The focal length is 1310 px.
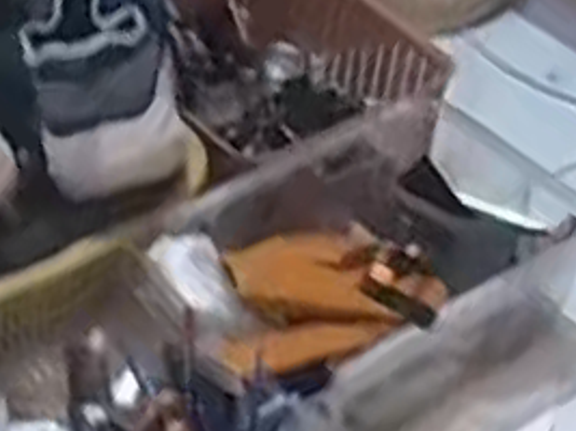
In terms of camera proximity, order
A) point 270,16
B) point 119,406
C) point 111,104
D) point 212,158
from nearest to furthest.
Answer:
point 119,406, point 111,104, point 212,158, point 270,16

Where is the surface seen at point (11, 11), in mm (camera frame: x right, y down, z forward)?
(-200, -148, 947)

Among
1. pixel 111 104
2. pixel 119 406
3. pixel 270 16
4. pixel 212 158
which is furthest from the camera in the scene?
pixel 270 16

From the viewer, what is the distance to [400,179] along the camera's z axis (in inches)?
33.16

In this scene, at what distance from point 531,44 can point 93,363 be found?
56.5cm

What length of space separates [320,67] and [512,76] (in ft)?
0.58

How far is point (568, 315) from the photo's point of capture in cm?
83.3

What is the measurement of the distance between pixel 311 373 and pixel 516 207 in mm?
221

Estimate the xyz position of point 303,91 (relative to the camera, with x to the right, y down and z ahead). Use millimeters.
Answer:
(11, -89, 944)

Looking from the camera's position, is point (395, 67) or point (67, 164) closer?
point (67, 164)

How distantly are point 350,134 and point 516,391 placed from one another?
0.20 meters

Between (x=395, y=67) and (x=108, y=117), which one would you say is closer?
(x=108, y=117)

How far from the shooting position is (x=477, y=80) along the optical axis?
104.0 cm

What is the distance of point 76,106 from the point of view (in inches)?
28.92

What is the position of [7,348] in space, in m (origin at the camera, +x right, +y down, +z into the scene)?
(-0.166, 0.079, 0.770)

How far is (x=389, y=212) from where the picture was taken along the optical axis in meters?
0.83

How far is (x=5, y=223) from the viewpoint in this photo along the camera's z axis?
32.56 inches

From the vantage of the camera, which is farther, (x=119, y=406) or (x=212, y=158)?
(x=212, y=158)

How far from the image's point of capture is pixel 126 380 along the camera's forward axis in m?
0.64

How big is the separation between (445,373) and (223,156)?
0.20 m

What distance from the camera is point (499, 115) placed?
3.370 ft

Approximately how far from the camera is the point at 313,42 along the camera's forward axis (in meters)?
0.99

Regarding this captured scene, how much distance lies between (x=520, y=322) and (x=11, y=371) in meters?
0.31
